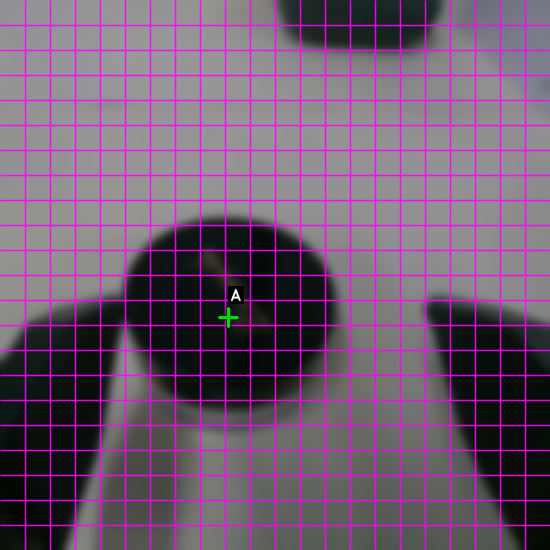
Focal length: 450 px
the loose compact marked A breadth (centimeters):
5
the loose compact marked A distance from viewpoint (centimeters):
9
